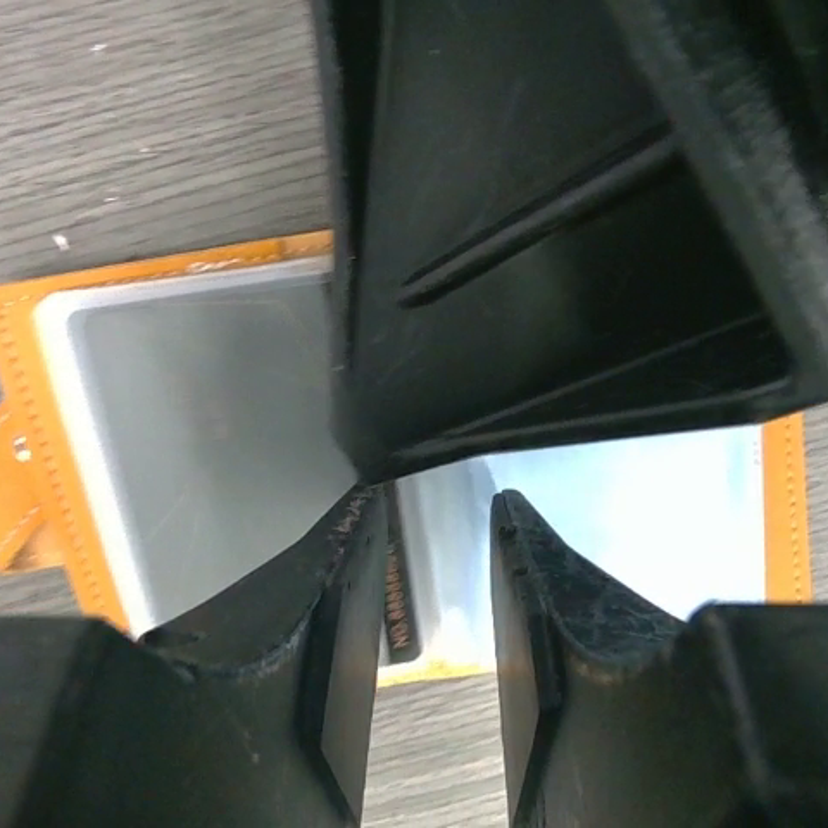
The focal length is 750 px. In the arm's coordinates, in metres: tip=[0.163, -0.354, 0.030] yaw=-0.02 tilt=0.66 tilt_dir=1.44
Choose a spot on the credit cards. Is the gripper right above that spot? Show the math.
Credit cards: pixel (181, 414)
Spot straight below the gripper: (429, 486)
Gap right in the picture ≈ -0.050 m
Gap up in the picture ≈ 0.018 m
Picture right, in the arm's axes = (cos(yaw), sin(yaw)) = (cos(-0.02), sin(-0.02)) = (1.000, -0.020)
Picture up, in the arm's axes = (-sin(yaw), cos(yaw)) = (0.020, 1.000)
Move = gap right × picture right + gap up × picture up = -0.050 × (1.000, -0.020) + 0.018 × (0.020, 1.000) = (-0.050, 0.019) m
Goal = tip + move = (0.163, -0.354) + (-0.050, 0.019) = (0.113, -0.335) m
Distance to move = √((-0.050)² + 0.019²) = 0.053 m
Lined up (within 0.02 m)? 0.053 ≥ 0.02, so no
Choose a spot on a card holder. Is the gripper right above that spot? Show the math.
Card holder: pixel (26, 326)
Spot straight below the gripper: (429, 486)
Gap right in the picture ≈ -0.078 m
Gap up in the picture ≈ 0.036 m
Picture right, in the arm's axes = (cos(yaw), sin(yaw)) = (cos(-0.02), sin(-0.02)) = (1.000, -0.020)
Picture up, in the arm's axes = (-sin(yaw), cos(yaw)) = (0.020, 1.000)
Move = gap right × picture right + gap up × picture up = -0.078 × (1.000, -0.020) + 0.036 × (0.020, 1.000) = (-0.077, 0.038) m
Goal = tip + move = (0.163, -0.354) + (-0.077, 0.038) = (0.086, -0.316) m
Distance to move = √((-0.077)² + 0.038²) = 0.086 m
Lined up (within 0.02 m)? 0.086 ≥ 0.02, so no
